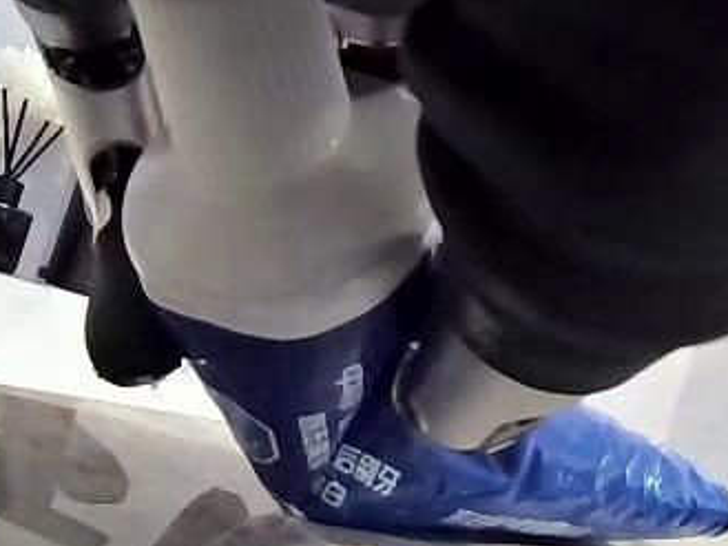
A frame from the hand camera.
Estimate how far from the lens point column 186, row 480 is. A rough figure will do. Maybe 11 cm.
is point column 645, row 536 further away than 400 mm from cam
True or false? false
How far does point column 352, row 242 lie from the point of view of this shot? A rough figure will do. It's about 8 cm away.
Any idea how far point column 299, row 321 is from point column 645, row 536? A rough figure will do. Straight line: 13 cm.
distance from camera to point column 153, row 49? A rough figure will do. Approximately 7 cm.
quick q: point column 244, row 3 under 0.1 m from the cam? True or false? true
